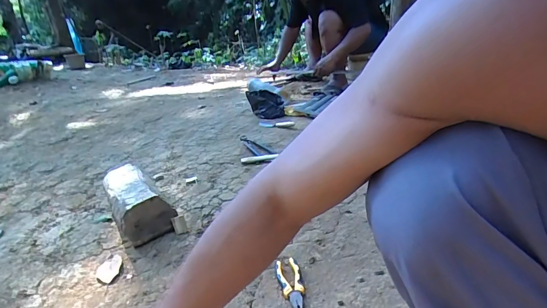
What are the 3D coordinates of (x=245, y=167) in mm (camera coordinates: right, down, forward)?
(-100, 48, 1265)

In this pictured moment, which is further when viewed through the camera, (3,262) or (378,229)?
(3,262)

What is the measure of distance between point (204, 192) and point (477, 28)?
38.97 inches

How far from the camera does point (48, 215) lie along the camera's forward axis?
3.726 ft

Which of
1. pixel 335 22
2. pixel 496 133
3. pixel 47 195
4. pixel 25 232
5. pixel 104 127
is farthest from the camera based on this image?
pixel 104 127

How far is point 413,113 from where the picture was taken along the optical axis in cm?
21.9

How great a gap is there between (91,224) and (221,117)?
0.99m

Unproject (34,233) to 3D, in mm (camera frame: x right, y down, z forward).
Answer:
(-721, 239, 1052)

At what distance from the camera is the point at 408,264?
0.771ft

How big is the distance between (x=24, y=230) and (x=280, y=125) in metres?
1.04

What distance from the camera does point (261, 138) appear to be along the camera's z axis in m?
1.48

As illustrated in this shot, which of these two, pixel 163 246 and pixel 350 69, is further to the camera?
pixel 350 69

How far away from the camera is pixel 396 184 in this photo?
9.38 inches

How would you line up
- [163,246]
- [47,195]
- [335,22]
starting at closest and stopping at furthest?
[163,246], [47,195], [335,22]

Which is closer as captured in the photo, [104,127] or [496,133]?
[496,133]

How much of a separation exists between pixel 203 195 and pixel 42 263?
0.45 metres

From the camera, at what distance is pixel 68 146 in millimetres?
1783

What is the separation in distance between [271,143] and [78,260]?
31.31 inches

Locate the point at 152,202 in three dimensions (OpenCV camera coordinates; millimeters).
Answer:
(-306, 121, 880)

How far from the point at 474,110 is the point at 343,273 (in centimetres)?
60.6

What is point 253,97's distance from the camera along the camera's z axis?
5.655 ft

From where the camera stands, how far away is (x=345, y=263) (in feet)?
2.53

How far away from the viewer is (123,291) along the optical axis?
77.0 cm
